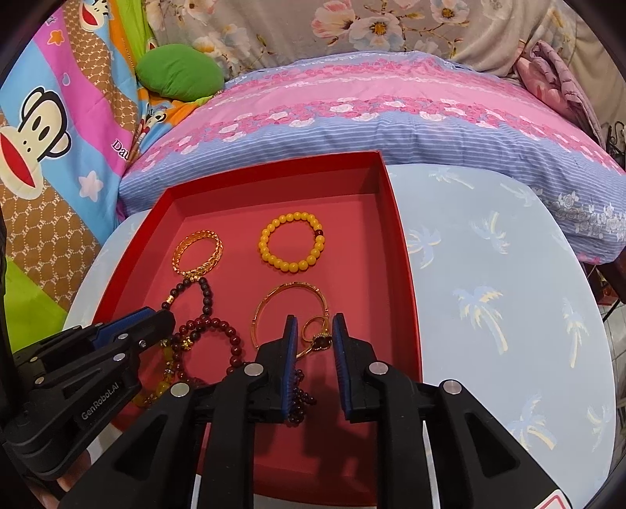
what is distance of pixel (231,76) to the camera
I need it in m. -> Around 0.761 m
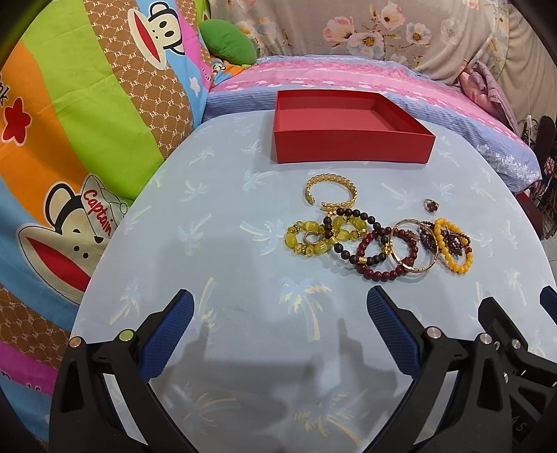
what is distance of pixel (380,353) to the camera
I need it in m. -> Around 0.125 m
